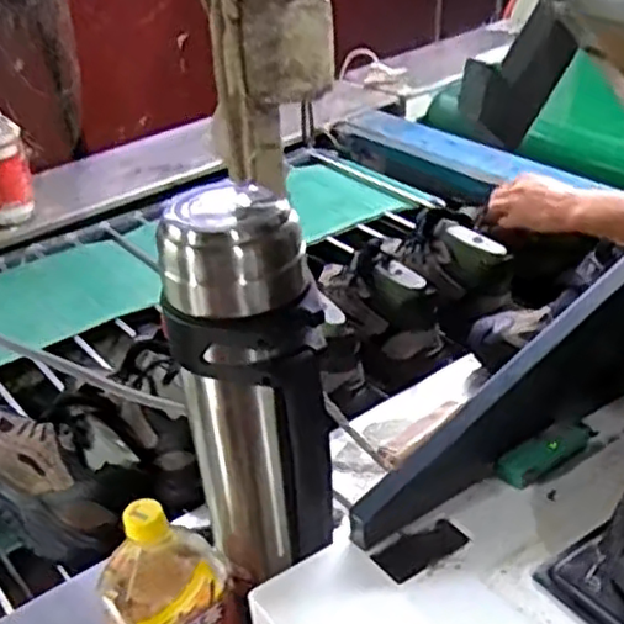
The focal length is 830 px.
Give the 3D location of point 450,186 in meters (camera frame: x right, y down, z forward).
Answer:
(0.364, -0.316, 2.250)

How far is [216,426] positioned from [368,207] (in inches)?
49.05

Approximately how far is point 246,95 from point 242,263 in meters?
0.165

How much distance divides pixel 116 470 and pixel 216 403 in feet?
1.097

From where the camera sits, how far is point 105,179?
202.9 cm

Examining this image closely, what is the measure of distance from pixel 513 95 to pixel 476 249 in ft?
2.460

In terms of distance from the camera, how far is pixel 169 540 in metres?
0.691

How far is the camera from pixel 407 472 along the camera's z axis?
0.651m

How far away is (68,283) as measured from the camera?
144.7 centimetres

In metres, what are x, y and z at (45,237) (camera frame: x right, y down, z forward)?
(-0.554, -0.146, 1.759)

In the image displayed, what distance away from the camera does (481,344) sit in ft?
3.513

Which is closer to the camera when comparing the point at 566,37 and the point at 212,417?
the point at 566,37

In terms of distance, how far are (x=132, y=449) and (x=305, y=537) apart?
0.365 m

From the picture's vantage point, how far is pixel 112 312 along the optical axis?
1.463 metres

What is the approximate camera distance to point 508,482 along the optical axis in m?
0.698

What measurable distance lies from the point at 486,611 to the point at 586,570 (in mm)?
81

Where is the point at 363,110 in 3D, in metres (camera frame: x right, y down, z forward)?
(0.127, -0.489, 2.169)

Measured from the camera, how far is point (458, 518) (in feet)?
2.221

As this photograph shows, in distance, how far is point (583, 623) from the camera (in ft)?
1.854
